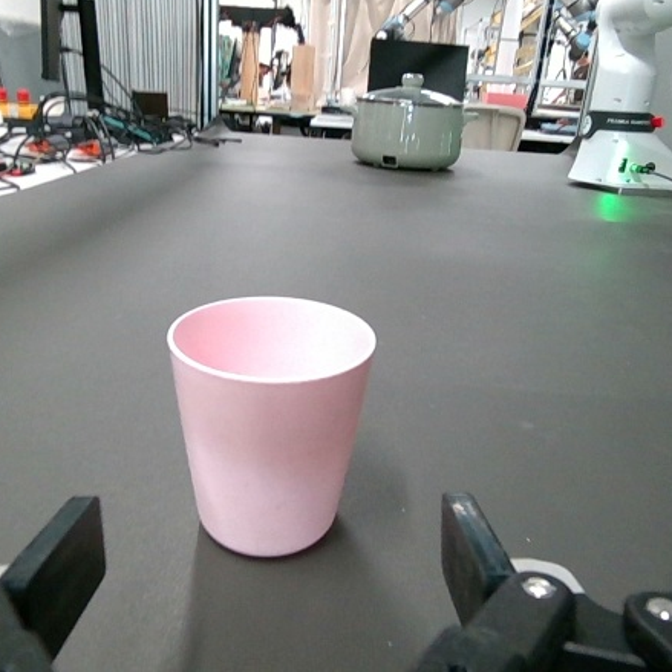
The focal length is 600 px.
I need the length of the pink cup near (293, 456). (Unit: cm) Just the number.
10
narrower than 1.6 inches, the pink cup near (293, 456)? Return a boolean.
False
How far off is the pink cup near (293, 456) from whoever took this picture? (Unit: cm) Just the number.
20
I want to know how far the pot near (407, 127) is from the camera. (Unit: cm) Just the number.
124
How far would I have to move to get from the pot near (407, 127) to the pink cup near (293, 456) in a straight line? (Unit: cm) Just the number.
114
